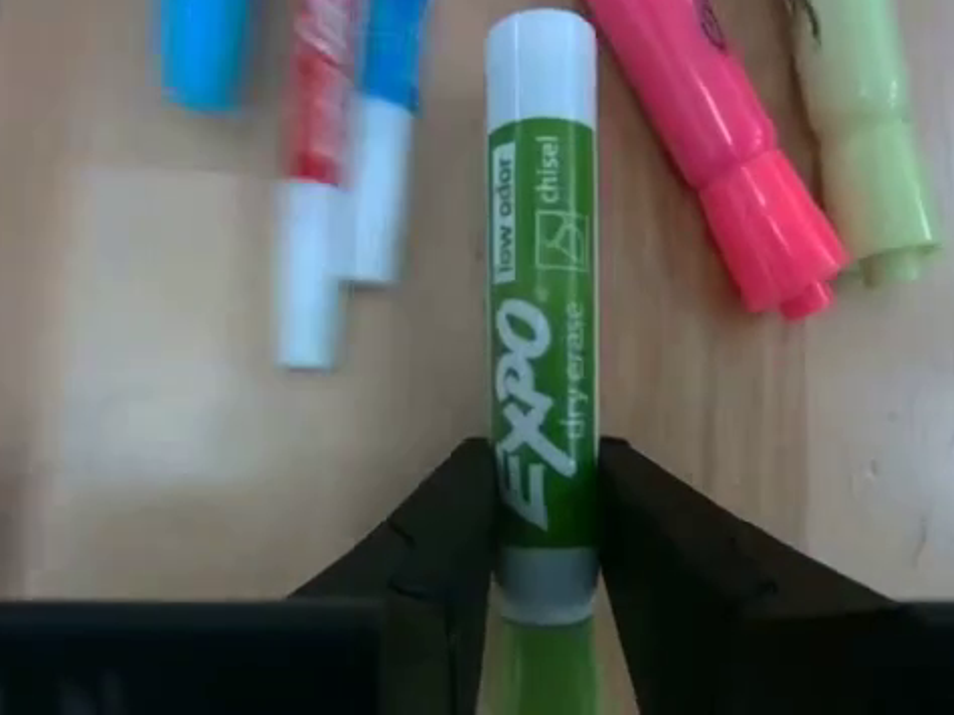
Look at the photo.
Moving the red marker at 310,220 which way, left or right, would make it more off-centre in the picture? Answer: left
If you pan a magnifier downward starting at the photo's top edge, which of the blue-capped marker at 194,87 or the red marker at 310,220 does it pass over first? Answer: the blue-capped marker
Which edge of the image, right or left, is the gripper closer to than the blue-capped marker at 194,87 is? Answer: right
